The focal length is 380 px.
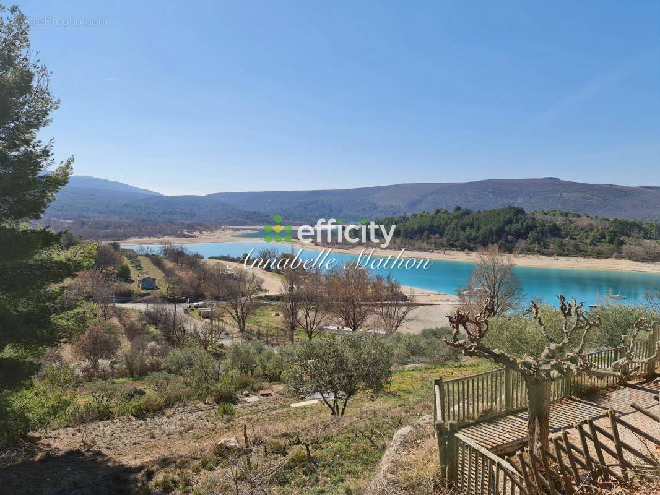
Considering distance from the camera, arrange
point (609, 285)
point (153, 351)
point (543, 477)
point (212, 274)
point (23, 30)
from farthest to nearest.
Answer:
1. point (609, 285)
2. point (212, 274)
3. point (153, 351)
4. point (23, 30)
5. point (543, 477)

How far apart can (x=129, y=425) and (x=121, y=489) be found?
17.5 ft

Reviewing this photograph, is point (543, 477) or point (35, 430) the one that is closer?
point (543, 477)

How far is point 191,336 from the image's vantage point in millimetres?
28797

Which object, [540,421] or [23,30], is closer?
[540,421]

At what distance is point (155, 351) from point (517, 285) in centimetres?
3187

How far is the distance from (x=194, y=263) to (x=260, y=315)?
23349 millimetres

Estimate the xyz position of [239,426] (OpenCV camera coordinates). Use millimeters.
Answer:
(-2809, 5532, 11773)

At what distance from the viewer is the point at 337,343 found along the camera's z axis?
1205 centimetres

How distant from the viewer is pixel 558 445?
4230 millimetres

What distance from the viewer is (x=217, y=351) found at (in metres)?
27.2

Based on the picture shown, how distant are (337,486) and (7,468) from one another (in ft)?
26.0

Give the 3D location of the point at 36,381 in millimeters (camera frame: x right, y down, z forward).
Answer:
(-11224, 5121, 14523)

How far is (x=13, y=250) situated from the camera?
768 cm

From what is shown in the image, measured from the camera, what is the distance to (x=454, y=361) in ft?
72.8

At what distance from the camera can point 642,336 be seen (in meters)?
9.91

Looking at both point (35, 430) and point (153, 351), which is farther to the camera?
point (153, 351)

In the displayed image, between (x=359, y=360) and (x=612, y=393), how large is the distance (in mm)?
6294

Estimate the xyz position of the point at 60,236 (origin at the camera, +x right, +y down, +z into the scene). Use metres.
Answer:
(-6.82, -0.29, 9.64)

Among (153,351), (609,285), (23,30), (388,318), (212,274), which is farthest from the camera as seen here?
(609,285)

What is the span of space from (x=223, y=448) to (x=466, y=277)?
2664 inches

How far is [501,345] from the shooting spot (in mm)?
12031

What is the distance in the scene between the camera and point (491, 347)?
12.9 m
